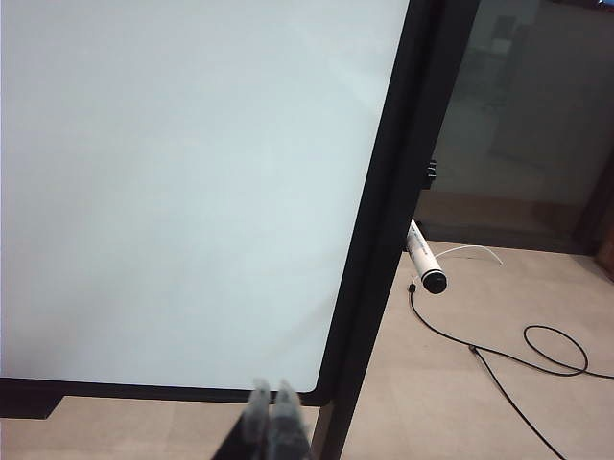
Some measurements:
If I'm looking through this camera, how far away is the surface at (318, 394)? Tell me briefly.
The surface at (318, 394) sits 389 mm from the camera.
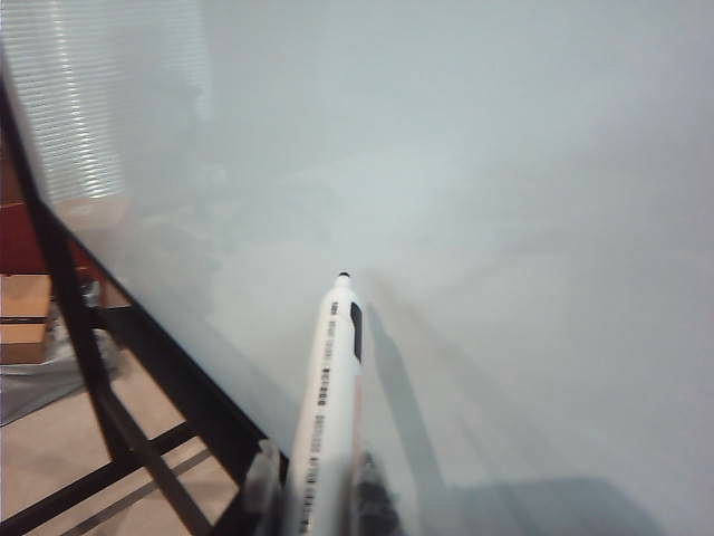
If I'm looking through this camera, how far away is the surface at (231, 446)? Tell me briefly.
The surface at (231, 446) sits 415 mm from the camera.
